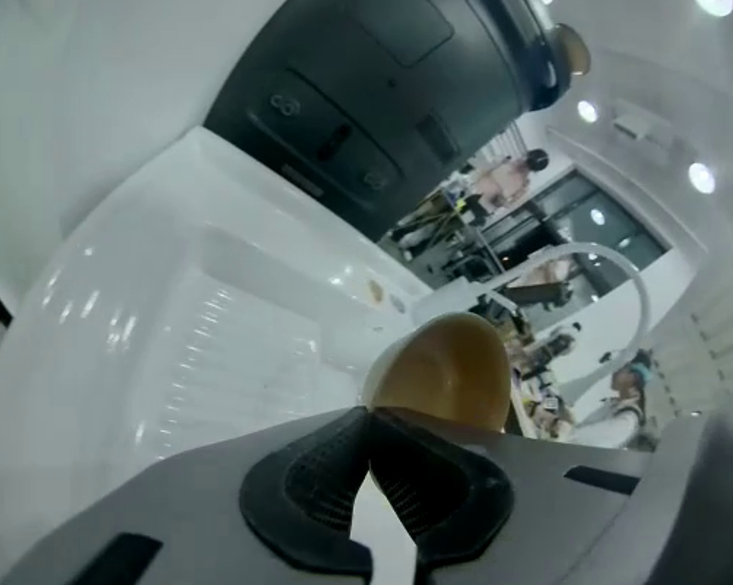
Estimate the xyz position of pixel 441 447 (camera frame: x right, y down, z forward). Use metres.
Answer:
(0.027, 0.056, 0.068)

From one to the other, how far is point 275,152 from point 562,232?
17.656ft

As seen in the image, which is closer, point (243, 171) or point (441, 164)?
point (243, 171)

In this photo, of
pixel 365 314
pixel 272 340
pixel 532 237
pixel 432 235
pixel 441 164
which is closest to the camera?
pixel 272 340

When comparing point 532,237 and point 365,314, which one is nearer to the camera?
point 365,314

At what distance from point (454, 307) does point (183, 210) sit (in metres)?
0.401

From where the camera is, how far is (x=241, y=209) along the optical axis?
210 mm

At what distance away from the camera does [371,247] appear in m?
0.360

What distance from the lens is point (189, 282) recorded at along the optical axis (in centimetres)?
15.3

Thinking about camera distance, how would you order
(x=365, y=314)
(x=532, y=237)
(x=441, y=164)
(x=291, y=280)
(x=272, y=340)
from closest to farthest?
(x=272, y=340) < (x=291, y=280) < (x=365, y=314) < (x=441, y=164) < (x=532, y=237)

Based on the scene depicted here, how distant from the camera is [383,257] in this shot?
37.7cm

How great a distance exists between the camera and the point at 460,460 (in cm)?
5.9

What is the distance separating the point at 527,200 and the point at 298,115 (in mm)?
5754

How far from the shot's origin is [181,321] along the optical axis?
0.138 m

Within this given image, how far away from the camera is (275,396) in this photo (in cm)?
18.1

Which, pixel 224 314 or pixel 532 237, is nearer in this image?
pixel 224 314

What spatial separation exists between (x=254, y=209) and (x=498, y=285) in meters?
0.382

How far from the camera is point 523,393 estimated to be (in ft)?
3.234

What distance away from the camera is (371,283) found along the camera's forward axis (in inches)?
13.52

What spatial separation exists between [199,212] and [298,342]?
0.527 feet

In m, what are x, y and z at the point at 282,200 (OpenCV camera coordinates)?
(-0.103, -0.114, 0.255)

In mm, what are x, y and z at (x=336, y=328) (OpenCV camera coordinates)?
(-44, 54, 323)

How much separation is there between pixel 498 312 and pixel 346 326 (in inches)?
59.27
